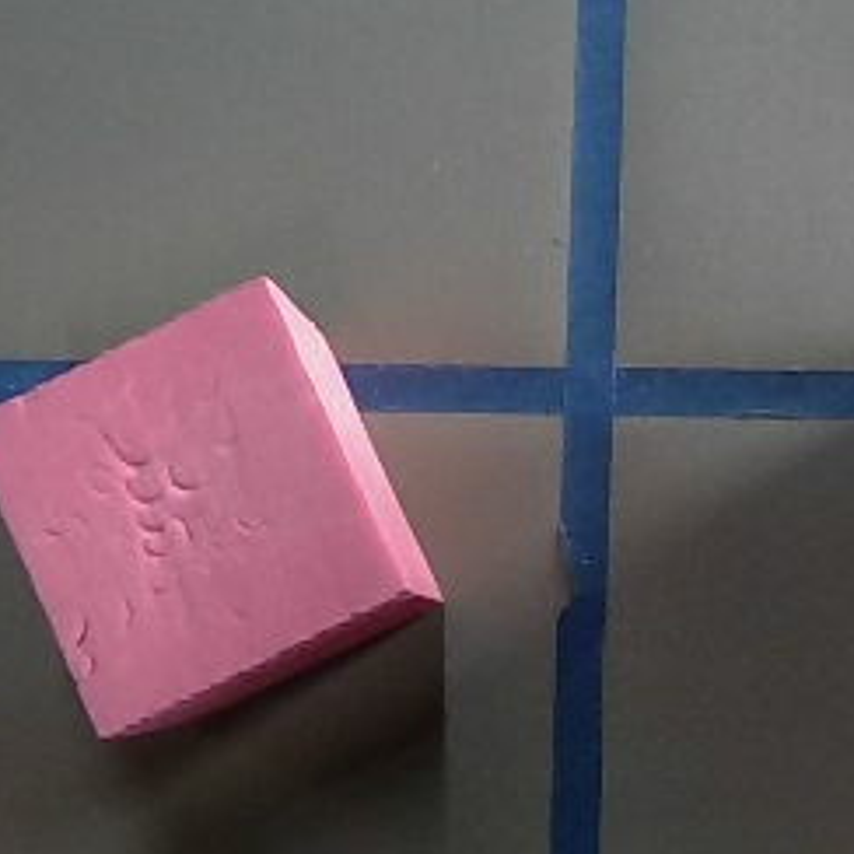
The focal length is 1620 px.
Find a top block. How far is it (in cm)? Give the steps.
Pixel: (201, 512)
Endpoints: (126, 345), (275, 677)
Size in pixels = sqrt((275 - 126)^2 + (677 - 345)^2) = 364 px
True size ≈ 6.4 cm
Distance from the camera = focal length * true size / size in pixels = 1620 * 6.4 / 364 = 28.5 cm
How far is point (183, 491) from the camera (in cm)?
28.0
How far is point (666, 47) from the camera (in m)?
0.335
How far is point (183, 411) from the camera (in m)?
0.281
